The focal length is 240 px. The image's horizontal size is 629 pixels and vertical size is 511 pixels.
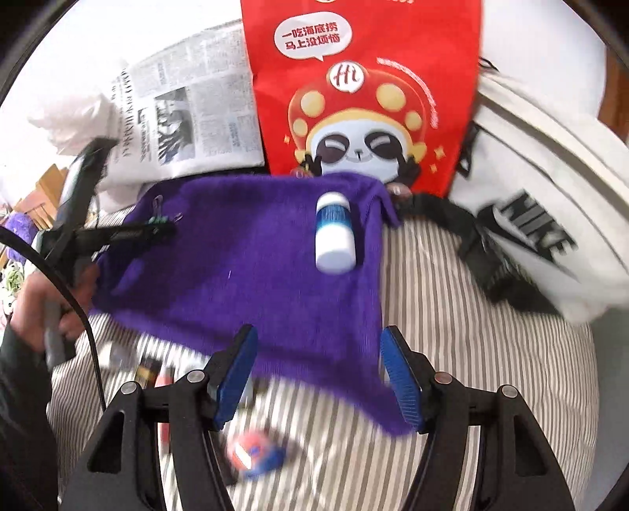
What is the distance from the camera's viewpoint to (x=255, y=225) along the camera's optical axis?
272 mm

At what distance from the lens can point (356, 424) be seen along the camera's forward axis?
151 millimetres

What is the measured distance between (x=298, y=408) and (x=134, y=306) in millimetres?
212

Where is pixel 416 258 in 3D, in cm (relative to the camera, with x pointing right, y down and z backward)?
(10.2, -0.8, -23.9)

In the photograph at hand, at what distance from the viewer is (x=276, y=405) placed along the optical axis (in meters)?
0.163

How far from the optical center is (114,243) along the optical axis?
0.511 ft

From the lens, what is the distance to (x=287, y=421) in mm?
155

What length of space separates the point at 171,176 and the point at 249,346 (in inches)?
11.59

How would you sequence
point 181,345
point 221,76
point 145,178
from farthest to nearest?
point 145,178 → point 221,76 → point 181,345

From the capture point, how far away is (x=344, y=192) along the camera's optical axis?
0.841ft

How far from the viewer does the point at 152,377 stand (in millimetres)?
166

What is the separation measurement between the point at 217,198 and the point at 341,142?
174 mm

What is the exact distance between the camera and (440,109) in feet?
0.590

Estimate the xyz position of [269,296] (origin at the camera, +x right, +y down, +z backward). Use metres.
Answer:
(-0.045, 0.027, -0.217)

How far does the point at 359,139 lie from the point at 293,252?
13.9cm

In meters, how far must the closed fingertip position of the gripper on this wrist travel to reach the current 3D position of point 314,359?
0.063

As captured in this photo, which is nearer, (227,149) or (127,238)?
(127,238)

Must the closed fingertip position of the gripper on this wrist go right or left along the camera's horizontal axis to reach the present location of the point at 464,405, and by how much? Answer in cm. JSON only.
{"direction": "right", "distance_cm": 4.4}

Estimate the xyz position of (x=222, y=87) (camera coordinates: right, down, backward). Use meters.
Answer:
(-0.112, -0.206, -0.206)

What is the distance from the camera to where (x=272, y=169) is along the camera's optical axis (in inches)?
11.39

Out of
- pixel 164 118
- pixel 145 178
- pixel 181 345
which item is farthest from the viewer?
pixel 145 178

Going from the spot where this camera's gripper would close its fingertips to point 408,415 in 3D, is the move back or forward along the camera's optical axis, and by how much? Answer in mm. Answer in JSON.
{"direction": "back", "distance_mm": 60}

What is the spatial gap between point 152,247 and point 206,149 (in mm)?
147

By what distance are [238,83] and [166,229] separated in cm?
18.9

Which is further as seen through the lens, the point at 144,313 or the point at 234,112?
the point at 234,112

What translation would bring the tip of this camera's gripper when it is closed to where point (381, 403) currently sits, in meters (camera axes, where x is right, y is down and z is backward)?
(0.039, 0.053, -0.007)

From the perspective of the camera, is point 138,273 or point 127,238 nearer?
point 127,238
